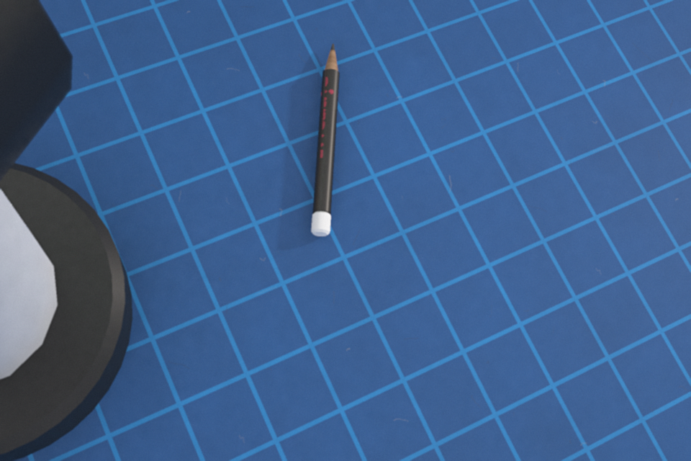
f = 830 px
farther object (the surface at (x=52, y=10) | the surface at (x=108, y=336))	the surface at (x=52, y=10)
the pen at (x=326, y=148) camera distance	36.6 centimeters
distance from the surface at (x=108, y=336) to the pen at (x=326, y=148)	12.6 centimeters
